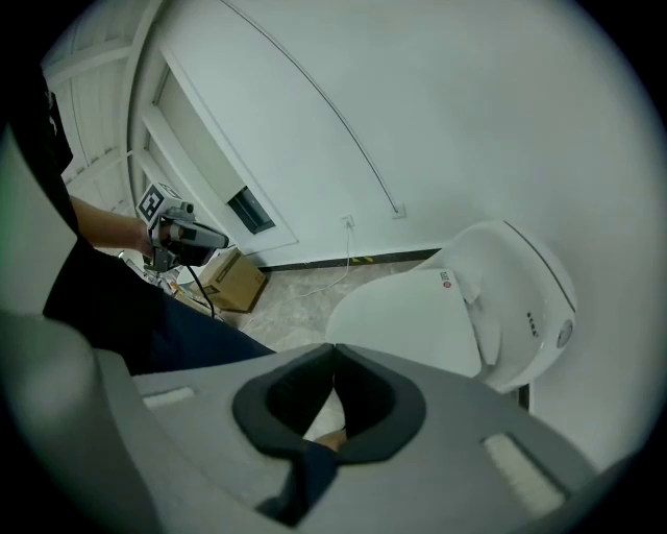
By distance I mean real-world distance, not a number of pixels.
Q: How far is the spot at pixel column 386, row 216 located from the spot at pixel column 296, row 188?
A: 64.7 cm
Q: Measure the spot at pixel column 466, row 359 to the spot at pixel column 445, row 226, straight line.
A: 86.4 cm
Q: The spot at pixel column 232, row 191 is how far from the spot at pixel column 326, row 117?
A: 136.0 cm
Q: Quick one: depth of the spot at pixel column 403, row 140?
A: 62.1 cm
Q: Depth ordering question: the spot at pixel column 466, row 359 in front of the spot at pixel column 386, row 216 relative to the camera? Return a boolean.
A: True
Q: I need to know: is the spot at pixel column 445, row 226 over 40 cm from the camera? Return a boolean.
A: True
